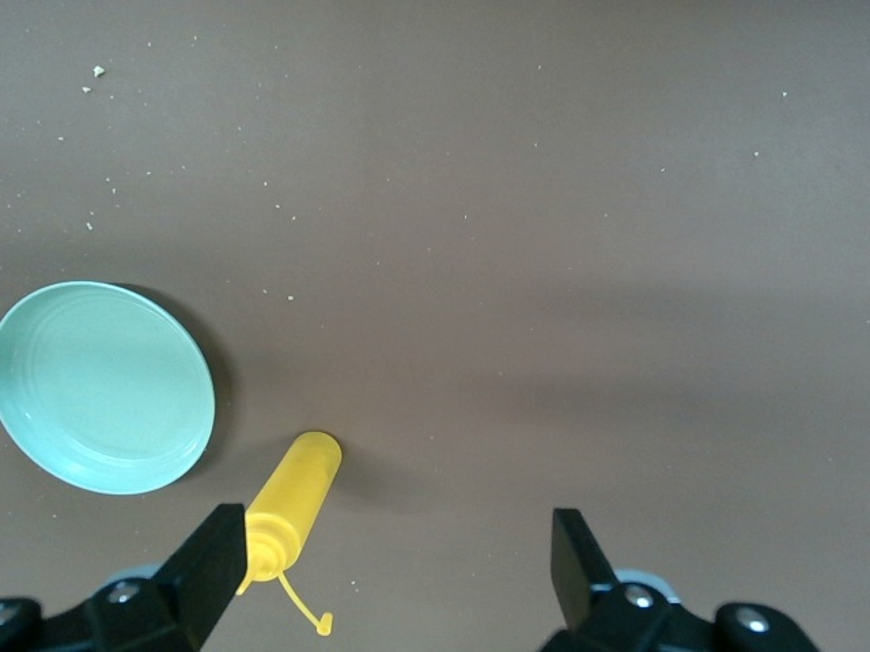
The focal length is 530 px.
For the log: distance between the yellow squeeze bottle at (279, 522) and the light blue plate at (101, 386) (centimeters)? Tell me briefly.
About 24.4 cm, straight-line.
